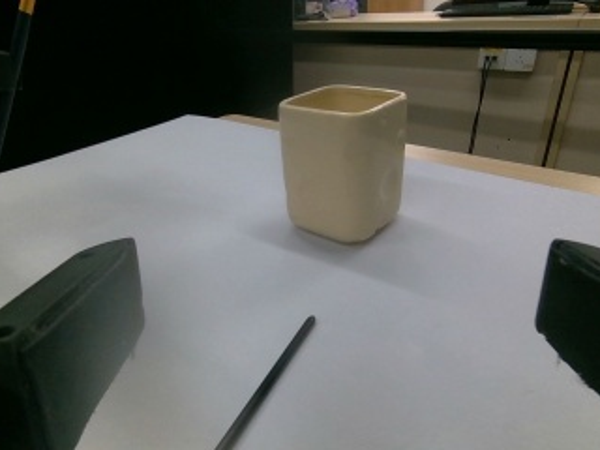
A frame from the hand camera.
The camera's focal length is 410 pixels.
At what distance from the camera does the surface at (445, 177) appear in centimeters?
About 44.2 centimetres
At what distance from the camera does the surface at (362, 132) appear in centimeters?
About 28.4 centimetres
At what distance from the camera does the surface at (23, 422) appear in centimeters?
About 5.5 centimetres
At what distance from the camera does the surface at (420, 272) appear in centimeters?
About 30.0 centimetres
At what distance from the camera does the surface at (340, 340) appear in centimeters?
About 24.8 centimetres
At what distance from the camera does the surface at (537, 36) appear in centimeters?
About 94.8 centimetres
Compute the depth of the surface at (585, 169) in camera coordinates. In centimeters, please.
About 132.0 centimetres
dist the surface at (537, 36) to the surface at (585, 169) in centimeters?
About 59.1 centimetres
